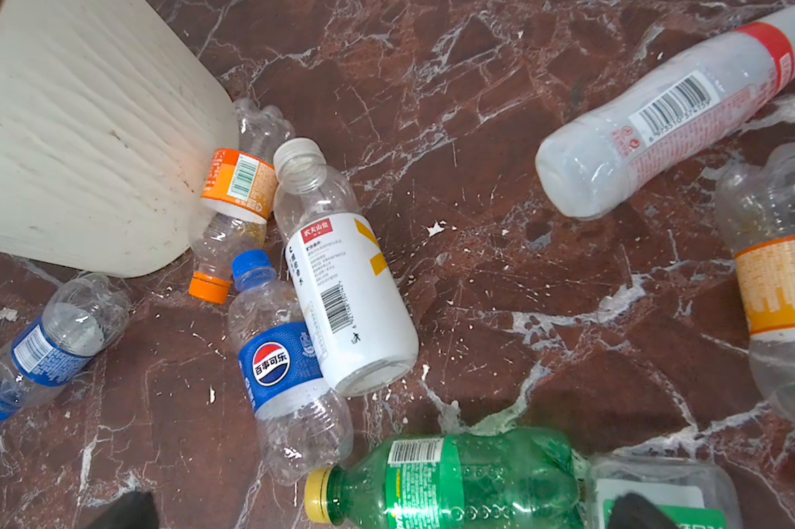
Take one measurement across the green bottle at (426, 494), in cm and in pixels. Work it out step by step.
Actual span ≈ 15.9 cm
Edges: (305, 494), (580, 494)
Span in pixels = 580 - 305 = 275 px
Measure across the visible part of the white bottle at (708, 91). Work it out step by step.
Actual span ≈ 5.1 cm
Edges: (683, 51), (733, 130)
Span in pixels = √((733 - 683)² + (130 - 51)²) = 93 px
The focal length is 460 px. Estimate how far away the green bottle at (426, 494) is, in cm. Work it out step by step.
Distance from the camera = focal length · actual span / span in pixels = 460 · 15.9 / 275 = 26.6 cm
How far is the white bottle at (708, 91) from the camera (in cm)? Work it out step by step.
Distance from the camera = focal length · actual span / span in pixels = 460 · 5.1 / 93 = 25.2 cm
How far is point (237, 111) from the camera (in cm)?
38.9
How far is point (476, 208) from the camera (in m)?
0.35
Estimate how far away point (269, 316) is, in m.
0.33
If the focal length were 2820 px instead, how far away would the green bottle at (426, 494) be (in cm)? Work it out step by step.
Distance from the camera = focal length · actual span / span in pixels = 2820 · 15.9 / 275 = 163.0 cm
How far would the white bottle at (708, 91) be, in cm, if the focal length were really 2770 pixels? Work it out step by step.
Distance from the camera = focal length · actual span / span in pixels = 2770 · 5.1 / 93 = 151.9 cm
